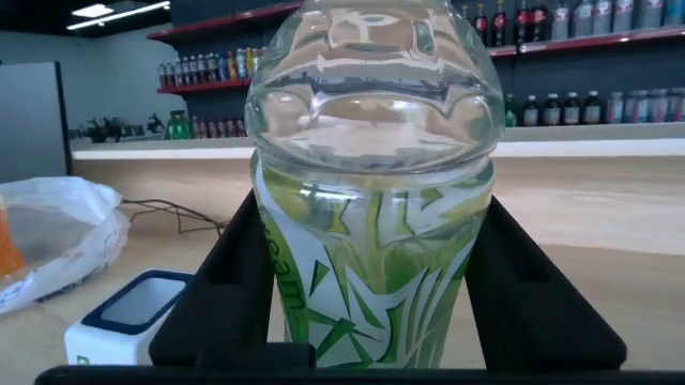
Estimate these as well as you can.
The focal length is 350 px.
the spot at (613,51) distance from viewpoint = 1495 mm
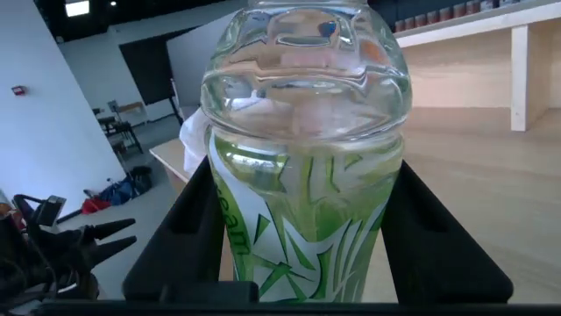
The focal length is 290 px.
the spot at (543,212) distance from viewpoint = 286 mm
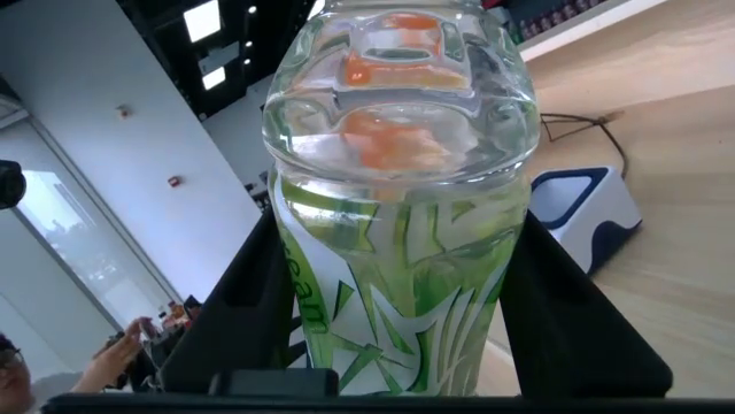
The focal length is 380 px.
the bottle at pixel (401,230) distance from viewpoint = 78 mm
